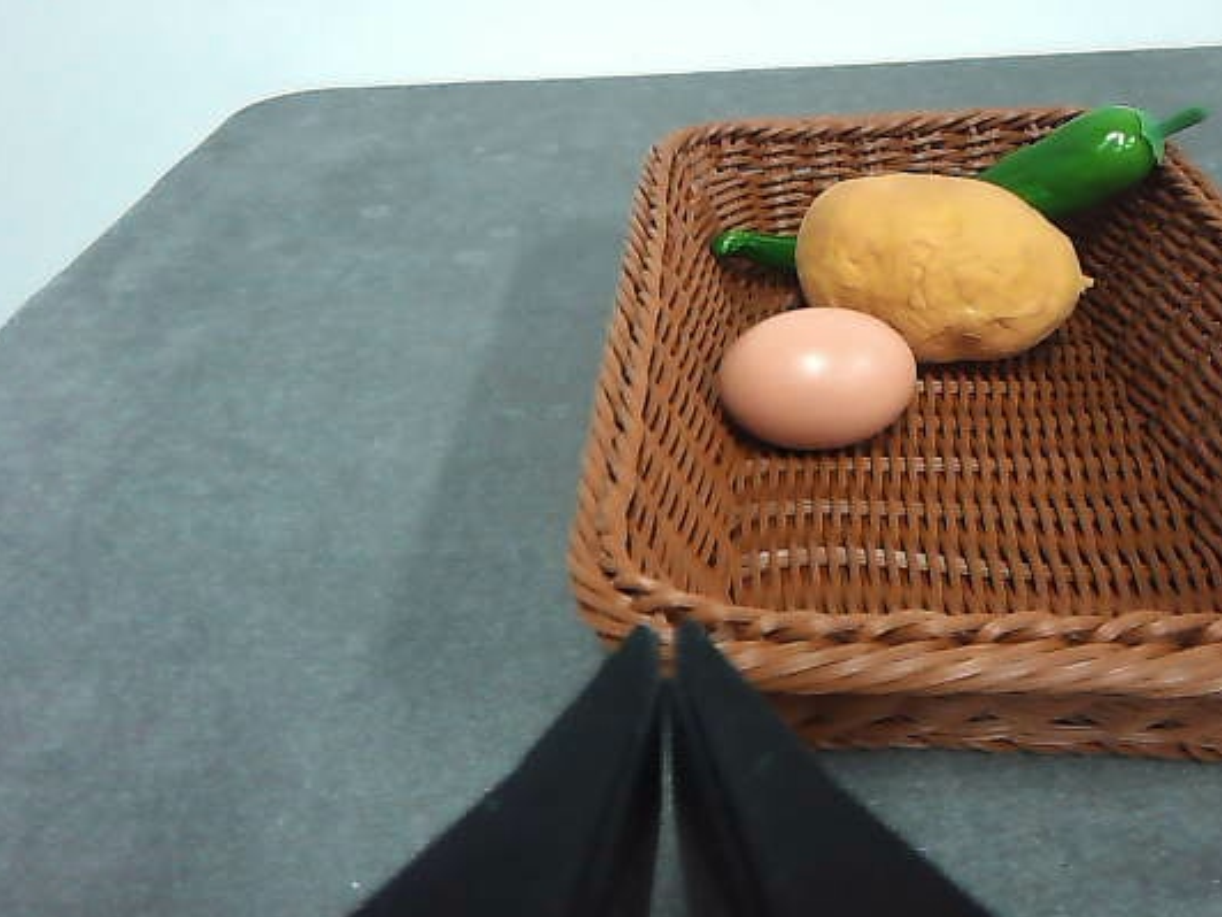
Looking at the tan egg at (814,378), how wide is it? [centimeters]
About 4.2 cm across.

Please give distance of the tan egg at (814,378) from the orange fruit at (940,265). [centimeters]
6.0 cm

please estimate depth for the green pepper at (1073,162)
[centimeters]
About 37.0 cm from the camera.

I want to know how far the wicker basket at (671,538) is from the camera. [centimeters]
Depth: 25.4 cm.

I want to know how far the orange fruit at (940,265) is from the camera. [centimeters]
Approximately 32.6 cm.

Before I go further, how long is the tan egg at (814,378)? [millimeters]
around 60 mm

